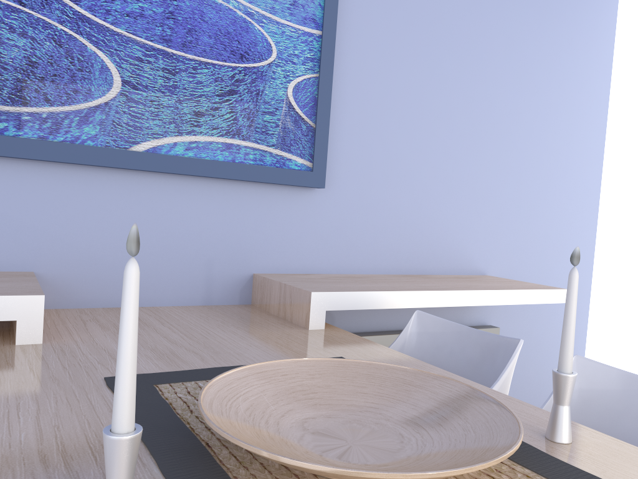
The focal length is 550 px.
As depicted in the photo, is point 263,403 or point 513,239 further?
point 513,239

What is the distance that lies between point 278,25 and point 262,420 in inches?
63.0

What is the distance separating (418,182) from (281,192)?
71cm

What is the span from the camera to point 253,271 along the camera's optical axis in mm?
2157

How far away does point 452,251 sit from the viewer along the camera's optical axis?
268 centimetres

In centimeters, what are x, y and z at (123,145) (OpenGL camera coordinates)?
(-64, 31, -181)

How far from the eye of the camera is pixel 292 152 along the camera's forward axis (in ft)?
6.98

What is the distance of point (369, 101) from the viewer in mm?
2373

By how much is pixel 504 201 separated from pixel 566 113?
2.19 feet

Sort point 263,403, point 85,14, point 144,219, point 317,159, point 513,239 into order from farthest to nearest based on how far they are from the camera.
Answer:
point 513,239 > point 317,159 > point 144,219 > point 85,14 > point 263,403

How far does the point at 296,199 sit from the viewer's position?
2228 mm

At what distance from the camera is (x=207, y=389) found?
2.90ft

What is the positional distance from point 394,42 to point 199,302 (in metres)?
1.39

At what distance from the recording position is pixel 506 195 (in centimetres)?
285

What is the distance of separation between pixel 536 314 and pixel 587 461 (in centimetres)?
226

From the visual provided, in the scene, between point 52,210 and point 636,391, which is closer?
point 636,391

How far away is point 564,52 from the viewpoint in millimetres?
2987

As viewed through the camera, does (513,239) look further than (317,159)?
Yes

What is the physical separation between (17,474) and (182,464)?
0.21 meters

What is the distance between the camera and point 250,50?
2.01m

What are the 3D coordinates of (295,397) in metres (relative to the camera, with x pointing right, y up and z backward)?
(-0.04, -0.28, -0.99)

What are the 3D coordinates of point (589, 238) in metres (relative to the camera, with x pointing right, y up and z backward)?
(1.58, 0.01, -3.22)

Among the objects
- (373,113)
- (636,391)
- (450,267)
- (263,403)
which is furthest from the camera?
(450,267)
